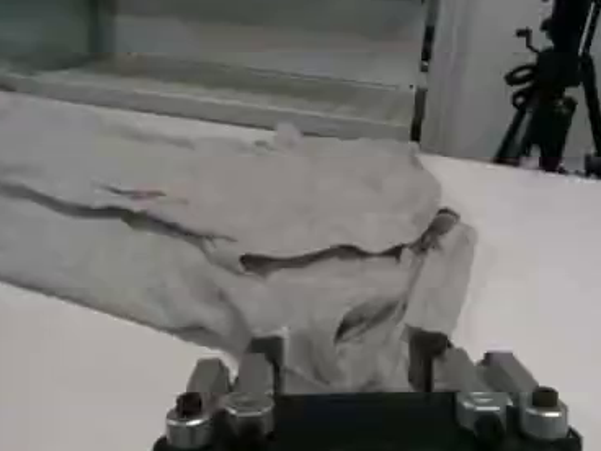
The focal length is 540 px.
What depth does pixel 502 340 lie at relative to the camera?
0.297 m

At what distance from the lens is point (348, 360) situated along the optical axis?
263 mm

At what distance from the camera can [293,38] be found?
4.521 feet

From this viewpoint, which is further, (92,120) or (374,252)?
(92,120)

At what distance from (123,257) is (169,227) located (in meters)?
0.049

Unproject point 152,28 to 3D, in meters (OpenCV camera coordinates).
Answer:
(-0.396, -0.530, 1.492)

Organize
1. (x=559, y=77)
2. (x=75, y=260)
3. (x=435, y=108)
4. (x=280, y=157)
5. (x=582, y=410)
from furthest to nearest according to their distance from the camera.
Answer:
(x=435, y=108) → (x=559, y=77) → (x=280, y=157) → (x=75, y=260) → (x=582, y=410)

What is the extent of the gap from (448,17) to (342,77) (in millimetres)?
292

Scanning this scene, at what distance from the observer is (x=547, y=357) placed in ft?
0.934

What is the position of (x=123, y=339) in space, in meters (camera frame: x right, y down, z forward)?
(-0.090, 0.058, 0.283)

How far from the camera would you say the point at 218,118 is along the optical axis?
1.109 m

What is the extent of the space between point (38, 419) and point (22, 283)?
0.404 feet

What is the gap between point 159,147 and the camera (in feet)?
1.934

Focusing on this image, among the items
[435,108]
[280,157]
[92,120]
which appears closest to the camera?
[280,157]

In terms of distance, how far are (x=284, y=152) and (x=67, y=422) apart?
40.3 centimetres

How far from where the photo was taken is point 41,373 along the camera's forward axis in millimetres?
257

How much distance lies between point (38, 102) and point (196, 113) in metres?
0.416

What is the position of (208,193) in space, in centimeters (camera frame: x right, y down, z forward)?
(-8.0, -2.8, 48.2)

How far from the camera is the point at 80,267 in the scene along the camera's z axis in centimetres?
34.7

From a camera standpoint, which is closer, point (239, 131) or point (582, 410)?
point (582, 410)

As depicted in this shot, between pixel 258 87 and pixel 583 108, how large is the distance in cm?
76.2

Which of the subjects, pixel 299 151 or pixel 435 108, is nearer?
pixel 299 151

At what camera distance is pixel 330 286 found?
1.086 feet
